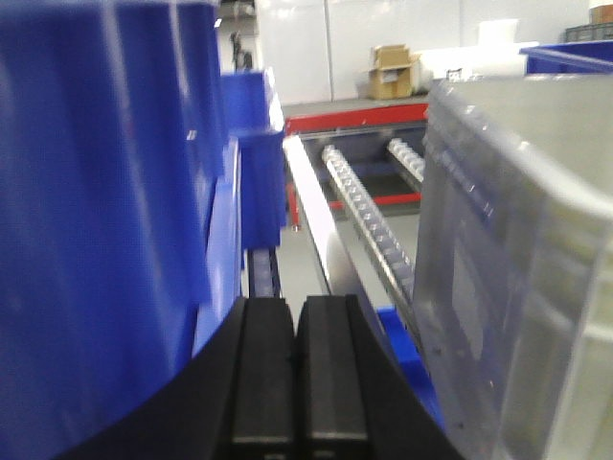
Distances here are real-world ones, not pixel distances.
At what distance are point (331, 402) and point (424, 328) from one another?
1.298ft

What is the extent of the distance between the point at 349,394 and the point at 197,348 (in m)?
0.17

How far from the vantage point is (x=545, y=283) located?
0.20 metres

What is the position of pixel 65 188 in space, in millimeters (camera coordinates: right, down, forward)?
(-55, -5, 113)

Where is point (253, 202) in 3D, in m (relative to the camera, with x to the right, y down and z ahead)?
(-0.053, -0.008, 0.586)

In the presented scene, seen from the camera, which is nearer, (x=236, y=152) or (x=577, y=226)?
(x=577, y=226)

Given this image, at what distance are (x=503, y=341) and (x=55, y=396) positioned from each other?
0.721 feet

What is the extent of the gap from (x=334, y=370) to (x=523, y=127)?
0.37 m

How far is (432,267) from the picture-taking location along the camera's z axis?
429 millimetres

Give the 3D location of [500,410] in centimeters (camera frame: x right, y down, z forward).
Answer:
(11.3, 11.1, 26.3)

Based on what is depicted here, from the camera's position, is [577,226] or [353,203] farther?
[353,203]

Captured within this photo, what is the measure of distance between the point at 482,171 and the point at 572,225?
0.10 meters

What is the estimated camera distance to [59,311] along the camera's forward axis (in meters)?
0.13

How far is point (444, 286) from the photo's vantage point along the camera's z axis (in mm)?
401

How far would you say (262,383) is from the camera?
0.09m

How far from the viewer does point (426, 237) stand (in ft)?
1.38

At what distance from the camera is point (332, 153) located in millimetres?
1142

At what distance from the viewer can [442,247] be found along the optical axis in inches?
15.37

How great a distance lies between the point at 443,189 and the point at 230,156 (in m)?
0.19

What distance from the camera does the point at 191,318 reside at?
0.24 meters

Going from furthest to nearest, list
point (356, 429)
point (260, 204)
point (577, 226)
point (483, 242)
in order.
point (260, 204), point (483, 242), point (577, 226), point (356, 429)

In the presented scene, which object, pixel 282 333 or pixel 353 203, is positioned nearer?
pixel 282 333

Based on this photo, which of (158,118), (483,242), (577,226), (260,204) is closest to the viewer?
(577,226)
